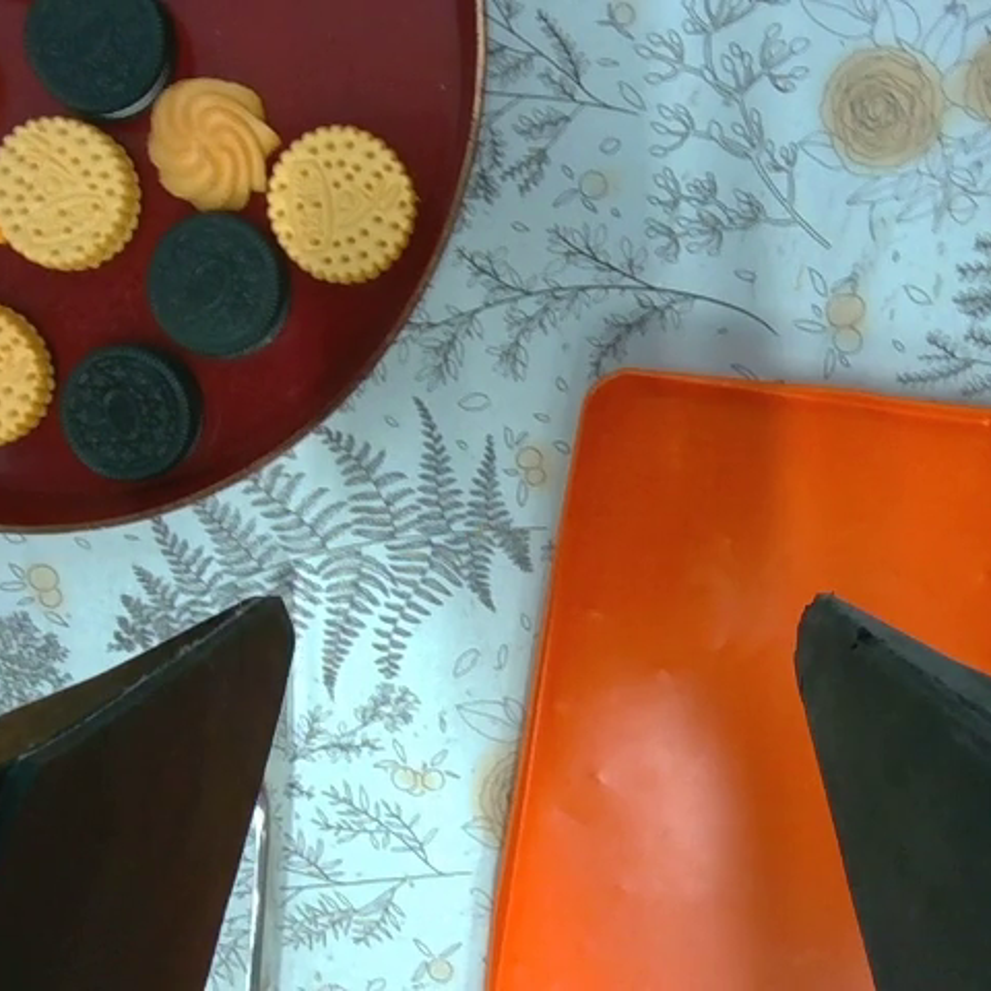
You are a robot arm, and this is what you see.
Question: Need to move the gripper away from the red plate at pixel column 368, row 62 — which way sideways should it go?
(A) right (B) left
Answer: (A)

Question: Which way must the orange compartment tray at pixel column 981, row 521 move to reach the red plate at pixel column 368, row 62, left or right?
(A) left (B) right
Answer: (A)

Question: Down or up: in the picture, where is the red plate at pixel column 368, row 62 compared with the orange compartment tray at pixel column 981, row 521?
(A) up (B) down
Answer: (A)

